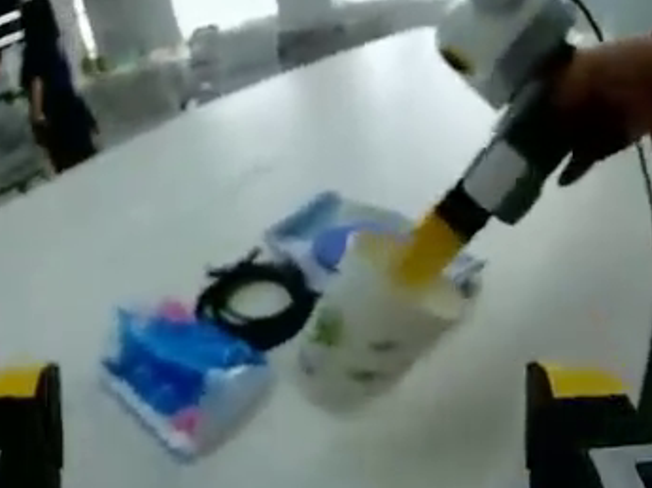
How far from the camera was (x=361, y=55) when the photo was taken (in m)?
1.373

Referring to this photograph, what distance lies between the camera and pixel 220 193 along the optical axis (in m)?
0.587

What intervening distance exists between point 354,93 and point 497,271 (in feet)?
2.290

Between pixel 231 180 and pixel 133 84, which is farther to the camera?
pixel 133 84

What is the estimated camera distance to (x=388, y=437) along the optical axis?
24.1 centimetres

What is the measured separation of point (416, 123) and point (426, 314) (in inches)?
22.61

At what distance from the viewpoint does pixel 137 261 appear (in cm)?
46.6

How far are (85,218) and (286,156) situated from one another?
369mm

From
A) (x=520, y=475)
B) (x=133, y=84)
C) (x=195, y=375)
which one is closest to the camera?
(x=520, y=475)

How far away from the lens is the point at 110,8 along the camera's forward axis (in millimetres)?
4482

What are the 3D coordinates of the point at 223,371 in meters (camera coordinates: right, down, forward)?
(-0.067, 0.088, 0.257)

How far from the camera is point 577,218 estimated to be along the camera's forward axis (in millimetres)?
380

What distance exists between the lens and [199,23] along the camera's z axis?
3.623 metres

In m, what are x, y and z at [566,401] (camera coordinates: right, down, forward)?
(0.062, 0.042, 0.084)

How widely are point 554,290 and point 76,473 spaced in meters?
0.417

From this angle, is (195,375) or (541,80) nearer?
(541,80)

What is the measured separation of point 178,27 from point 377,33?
2.656m

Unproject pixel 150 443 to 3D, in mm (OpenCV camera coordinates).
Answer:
(-126, 154, 254)

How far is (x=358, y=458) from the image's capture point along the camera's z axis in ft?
0.760

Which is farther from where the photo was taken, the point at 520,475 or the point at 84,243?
the point at 84,243

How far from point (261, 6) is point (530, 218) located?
3408 mm

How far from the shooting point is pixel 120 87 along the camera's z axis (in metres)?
1.682

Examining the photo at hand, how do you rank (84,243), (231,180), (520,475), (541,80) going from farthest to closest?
(231,180) > (84,243) > (520,475) > (541,80)
